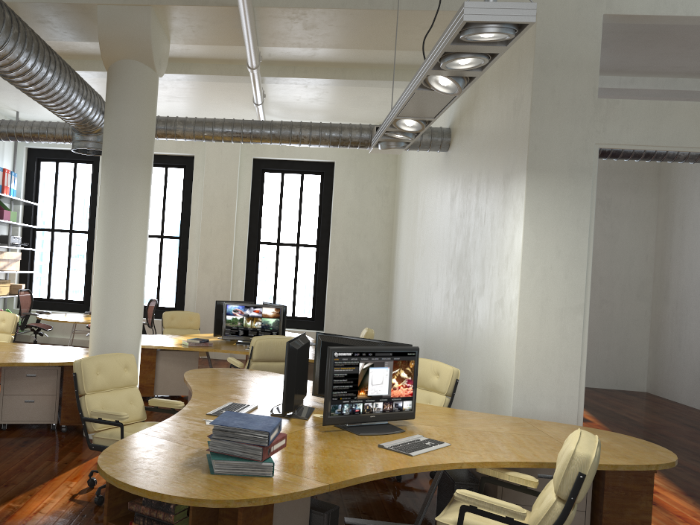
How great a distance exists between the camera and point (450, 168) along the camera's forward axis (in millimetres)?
8866

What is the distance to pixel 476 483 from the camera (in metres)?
4.74

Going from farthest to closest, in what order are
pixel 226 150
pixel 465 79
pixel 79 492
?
pixel 226 150, pixel 79 492, pixel 465 79

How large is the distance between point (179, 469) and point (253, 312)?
18.7ft

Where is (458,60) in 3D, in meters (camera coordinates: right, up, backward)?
(0.53, 1.02, -3.53)

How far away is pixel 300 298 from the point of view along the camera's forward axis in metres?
20.7

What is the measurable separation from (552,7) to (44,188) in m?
15.3

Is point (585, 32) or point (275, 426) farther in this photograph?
point (585, 32)

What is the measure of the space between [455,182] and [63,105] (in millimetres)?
4760

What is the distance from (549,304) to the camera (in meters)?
6.18

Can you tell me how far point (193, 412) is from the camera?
445 centimetres

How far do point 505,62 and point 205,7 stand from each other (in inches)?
118

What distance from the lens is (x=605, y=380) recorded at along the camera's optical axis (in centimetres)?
1340

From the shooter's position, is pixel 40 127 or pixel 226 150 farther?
pixel 226 150

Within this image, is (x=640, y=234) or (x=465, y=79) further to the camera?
(x=640, y=234)

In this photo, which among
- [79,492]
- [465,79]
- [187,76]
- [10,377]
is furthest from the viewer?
[187,76]

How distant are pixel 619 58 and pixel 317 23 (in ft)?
12.7

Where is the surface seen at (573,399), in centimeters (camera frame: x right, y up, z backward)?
(186, -117, -619)

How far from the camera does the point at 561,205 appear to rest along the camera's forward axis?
6206mm

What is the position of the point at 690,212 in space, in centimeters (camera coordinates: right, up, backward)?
(556, 83, -1255)

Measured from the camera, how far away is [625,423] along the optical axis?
10.00 meters

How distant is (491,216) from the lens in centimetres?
708

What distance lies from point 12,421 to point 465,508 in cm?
455
